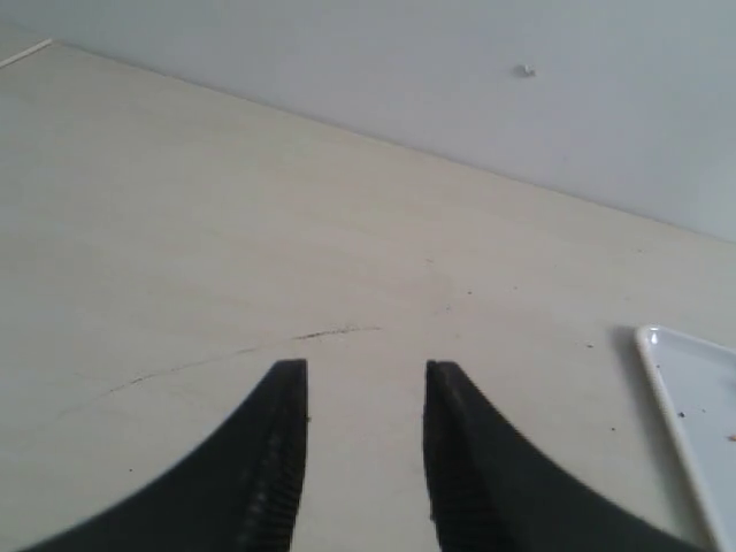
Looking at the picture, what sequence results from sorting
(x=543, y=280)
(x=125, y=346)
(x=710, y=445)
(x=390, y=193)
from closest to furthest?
(x=125, y=346) < (x=710, y=445) < (x=543, y=280) < (x=390, y=193)

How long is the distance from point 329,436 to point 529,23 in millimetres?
468

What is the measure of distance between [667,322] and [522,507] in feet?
1.670

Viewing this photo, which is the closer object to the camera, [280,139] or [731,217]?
[280,139]

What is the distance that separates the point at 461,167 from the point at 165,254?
38.2cm

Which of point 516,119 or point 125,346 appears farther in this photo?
point 516,119

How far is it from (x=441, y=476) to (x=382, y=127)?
1.933 feet

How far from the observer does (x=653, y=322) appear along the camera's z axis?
50.3 cm

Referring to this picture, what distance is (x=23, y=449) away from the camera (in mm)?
266

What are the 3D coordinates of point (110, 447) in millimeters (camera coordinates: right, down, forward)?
(-124, 96, 278)

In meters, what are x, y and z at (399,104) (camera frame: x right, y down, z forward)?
(0.038, -0.166, 0.642)

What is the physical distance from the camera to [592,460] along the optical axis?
0.354 meters

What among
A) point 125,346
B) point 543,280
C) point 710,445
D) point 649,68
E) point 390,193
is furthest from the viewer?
point 649,68

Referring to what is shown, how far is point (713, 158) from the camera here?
66.1 cm

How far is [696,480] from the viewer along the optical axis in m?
0.359

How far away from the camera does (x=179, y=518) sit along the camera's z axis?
64 millimetres

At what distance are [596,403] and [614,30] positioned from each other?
392 millimetres

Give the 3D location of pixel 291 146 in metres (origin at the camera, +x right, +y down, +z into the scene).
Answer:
(-0.077, -0.108, 0.588)

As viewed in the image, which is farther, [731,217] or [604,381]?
[731,217]

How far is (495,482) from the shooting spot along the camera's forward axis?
7.4 cm

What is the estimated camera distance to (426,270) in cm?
47.2

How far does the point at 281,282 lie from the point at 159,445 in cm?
15.2

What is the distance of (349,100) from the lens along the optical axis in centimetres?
64.2
